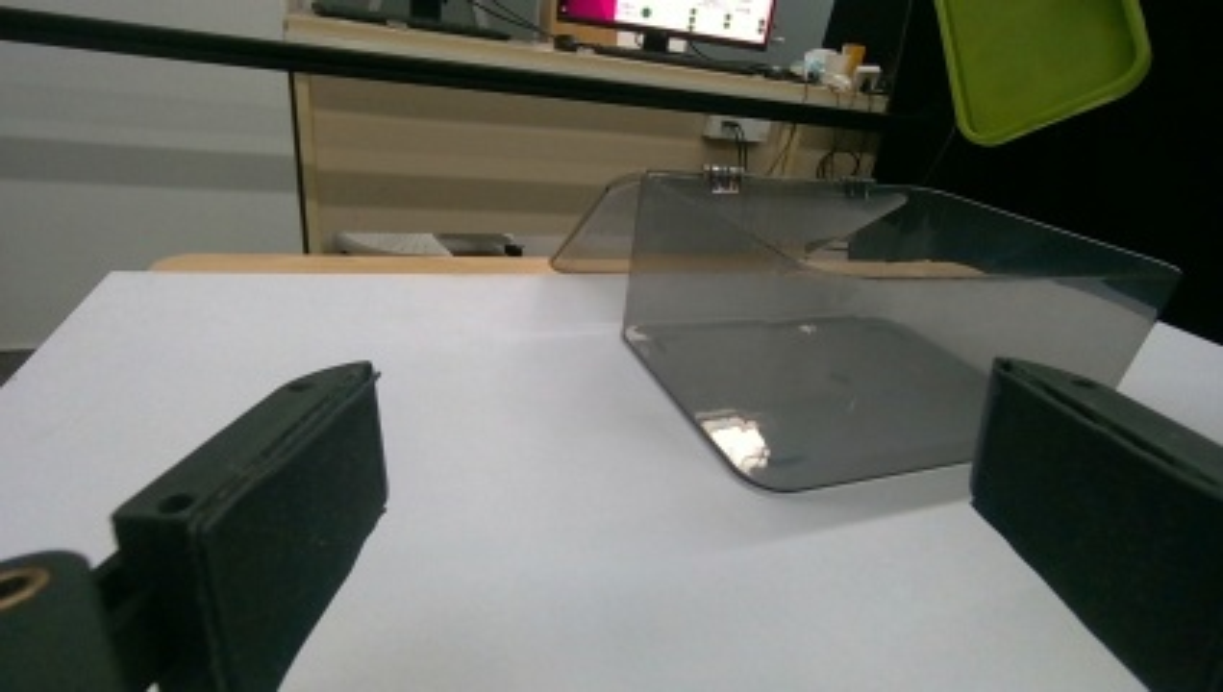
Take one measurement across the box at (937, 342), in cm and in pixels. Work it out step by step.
Actual span ≈ 25.7 cm
Edges: (625, 327), (1135, 353)
Span in the image = √((1135 - 625)² + (353 - 327)²) = 511 px
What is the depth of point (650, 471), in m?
0.267
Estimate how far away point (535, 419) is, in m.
0.290
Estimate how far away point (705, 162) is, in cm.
160.2
